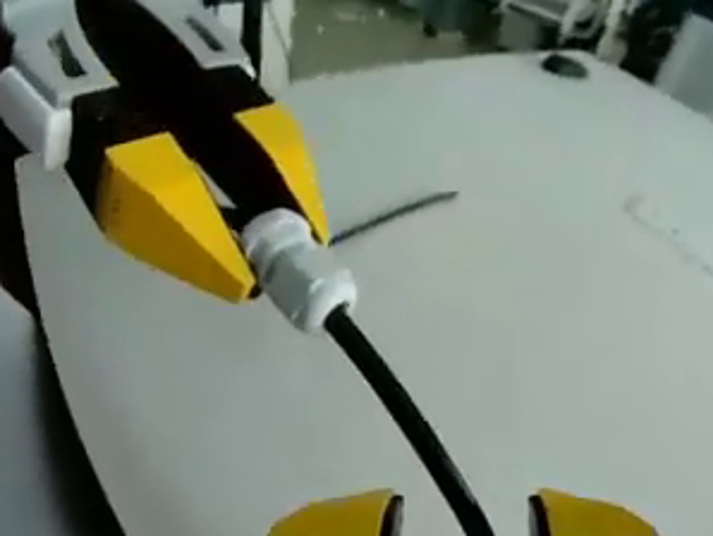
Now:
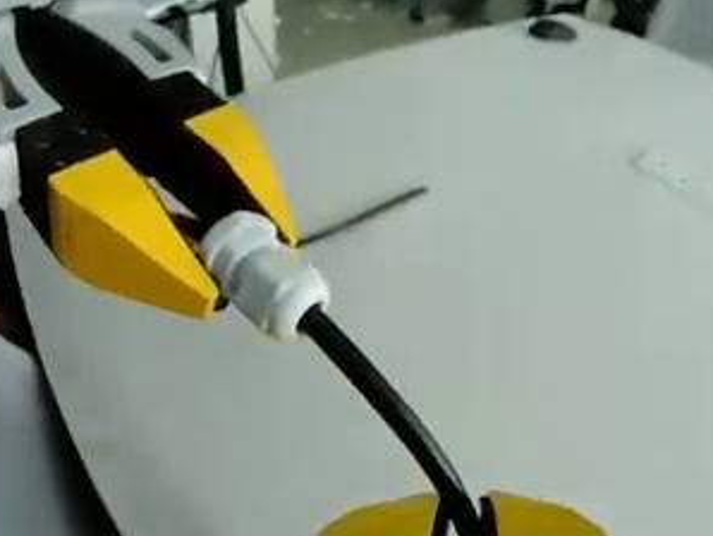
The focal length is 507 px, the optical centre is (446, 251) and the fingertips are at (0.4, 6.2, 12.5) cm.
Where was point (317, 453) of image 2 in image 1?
[307, 442]
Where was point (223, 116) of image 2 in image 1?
[270, 114]
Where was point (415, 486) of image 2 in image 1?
[374, 484]
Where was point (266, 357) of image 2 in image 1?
[271, 344]
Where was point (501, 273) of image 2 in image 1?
[499, 295]
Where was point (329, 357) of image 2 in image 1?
[348, 354]
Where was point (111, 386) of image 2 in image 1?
[111, 356]
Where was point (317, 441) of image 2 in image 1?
[309, 431]
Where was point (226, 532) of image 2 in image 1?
[212, 512]
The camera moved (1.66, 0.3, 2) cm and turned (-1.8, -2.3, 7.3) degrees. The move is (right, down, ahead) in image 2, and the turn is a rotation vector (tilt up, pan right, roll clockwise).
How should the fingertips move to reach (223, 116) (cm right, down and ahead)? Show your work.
Match in image 1: (270, 114)
Lens distortion: too large to triangulate
Estimated depth ≈ 13.3 cm
Right of the camera ≈ -6.4 cm
Down from the camera ≈ -3.9 cm
Offset = (right, down, depth) - fingertips = (-6.4, -3.9, 13.3) - (0.4, 6.2, 12.5) = (-6.8, -10.1, 0.8) cm
Would closing now pinch that exact spot? no
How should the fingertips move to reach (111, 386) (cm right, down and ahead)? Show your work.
Match in image 1: (111, 356)
Lens distortion: too large to triangulate
Estimated depth ≈ 27.1 cm
Right of the camera ≈ -21.9 cm
Down from the camera ≈ 8.9 cm
Offset = (right, down, depth) - fingertips = (-21.9, 8.9, 27.1) - (0.4, 6.2, 12.5) = (-22.3, 2.7, 14.6) cm
Would closing now pinch that exact spot? no
